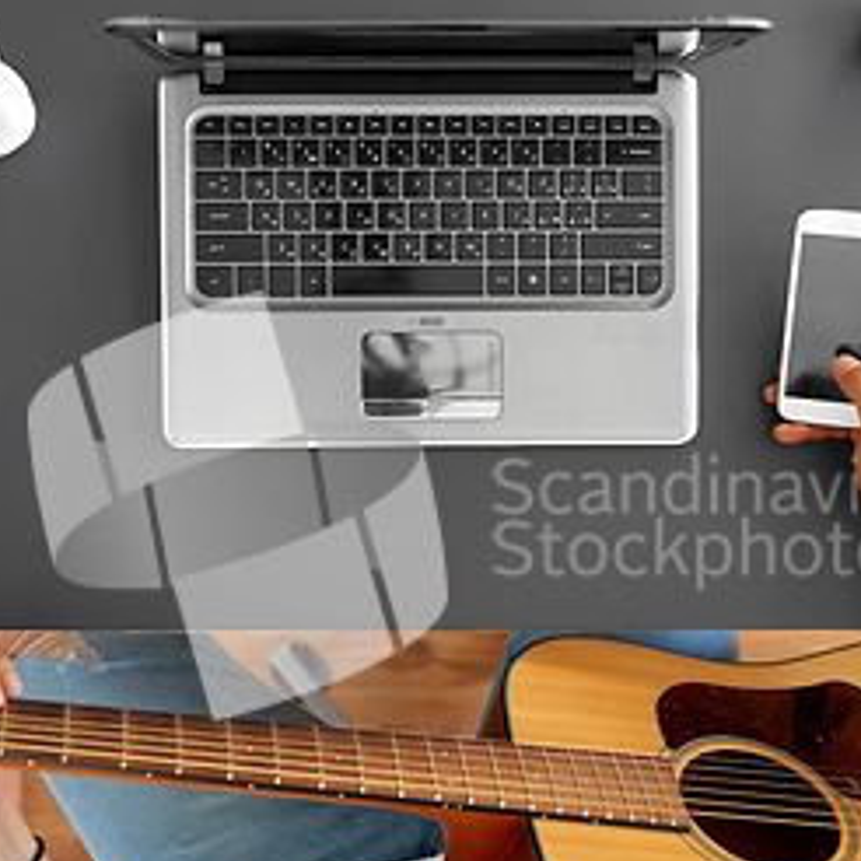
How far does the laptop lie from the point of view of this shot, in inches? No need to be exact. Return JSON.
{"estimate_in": 26}
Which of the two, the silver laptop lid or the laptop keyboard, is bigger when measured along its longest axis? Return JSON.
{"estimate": "silver laptop lid"}
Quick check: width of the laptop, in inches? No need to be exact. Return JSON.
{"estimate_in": 12}
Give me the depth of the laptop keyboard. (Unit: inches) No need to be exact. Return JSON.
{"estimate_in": 26}
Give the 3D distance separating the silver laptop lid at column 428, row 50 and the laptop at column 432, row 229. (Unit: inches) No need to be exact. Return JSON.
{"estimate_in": 4}
